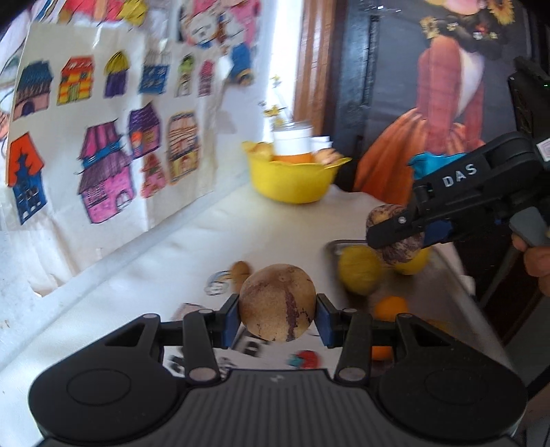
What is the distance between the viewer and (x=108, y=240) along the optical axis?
25.1 centimetres

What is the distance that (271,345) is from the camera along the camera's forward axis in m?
0.228

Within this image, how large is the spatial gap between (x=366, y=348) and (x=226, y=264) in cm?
27.3

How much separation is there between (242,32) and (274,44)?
0.468ft

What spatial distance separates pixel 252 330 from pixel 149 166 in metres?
0.257

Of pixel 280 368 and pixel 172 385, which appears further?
pixel 280 368

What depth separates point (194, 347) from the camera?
0.240 feet

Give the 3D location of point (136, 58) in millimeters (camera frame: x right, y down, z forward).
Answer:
(-158, -202, 200)

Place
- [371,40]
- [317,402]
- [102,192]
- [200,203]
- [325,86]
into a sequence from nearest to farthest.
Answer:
[317,402] < [102,192] < [200,203] < [325,86] < [371,40]

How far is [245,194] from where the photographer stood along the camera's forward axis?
1.718 feet

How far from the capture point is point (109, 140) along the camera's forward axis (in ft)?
0.721

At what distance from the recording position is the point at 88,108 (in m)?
0.177

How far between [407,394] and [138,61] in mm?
342

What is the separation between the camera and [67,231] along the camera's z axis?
19.7cm

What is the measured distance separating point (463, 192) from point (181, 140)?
349 mm

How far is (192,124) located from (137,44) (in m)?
0.164

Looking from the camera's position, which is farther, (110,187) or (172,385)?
(110,187)

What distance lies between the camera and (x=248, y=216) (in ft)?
1.470

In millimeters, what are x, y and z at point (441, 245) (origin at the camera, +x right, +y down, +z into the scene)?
(325, 15, 428)

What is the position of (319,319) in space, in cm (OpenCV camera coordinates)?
(2.2, 4.2, 12.7)

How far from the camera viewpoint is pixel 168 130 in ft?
0.995

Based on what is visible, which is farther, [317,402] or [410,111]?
[410,111]

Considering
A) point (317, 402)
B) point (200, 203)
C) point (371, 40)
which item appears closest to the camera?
point (317, 402)
